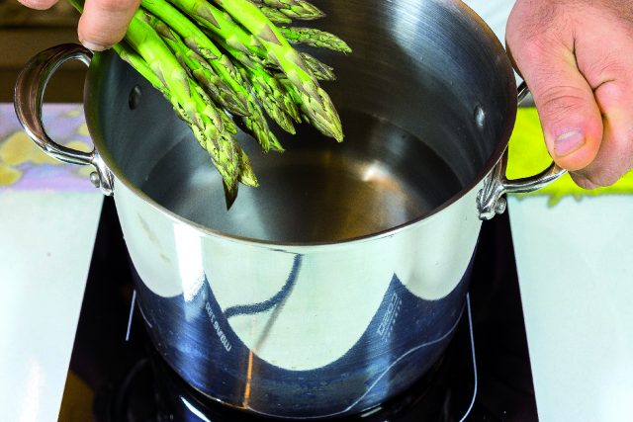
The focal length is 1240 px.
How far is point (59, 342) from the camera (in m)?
0.643
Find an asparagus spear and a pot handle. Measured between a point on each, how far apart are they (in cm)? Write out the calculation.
Asparagus spear: at (187, 99), depth ≈ 56.1 cm
Pot handle: at (34, 109), depth ≈ 56.6 cm
Difference in the image plane ≈ 7.1 cm
Depth difference = 56.6 - 56.1 = 0.5 cm
Distance = √(difference in the image plane² + depth difference²) = √(7.1² + 0.5²) = 7.1 cm
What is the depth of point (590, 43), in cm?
61.4
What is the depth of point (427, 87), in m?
0.681
